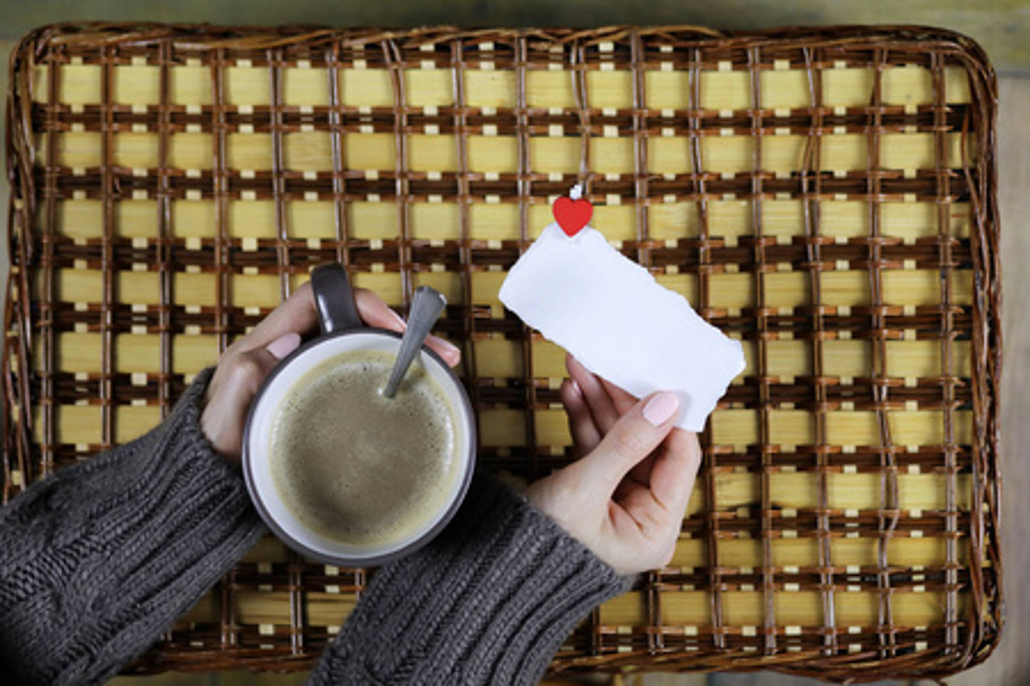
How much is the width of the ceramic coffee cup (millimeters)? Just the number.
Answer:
96
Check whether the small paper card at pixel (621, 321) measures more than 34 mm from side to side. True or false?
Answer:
True.
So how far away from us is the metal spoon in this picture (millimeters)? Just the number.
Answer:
537
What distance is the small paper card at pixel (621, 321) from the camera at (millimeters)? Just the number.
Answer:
573
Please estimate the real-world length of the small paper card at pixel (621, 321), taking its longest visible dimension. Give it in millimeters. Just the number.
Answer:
104
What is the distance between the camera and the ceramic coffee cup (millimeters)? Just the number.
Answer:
556
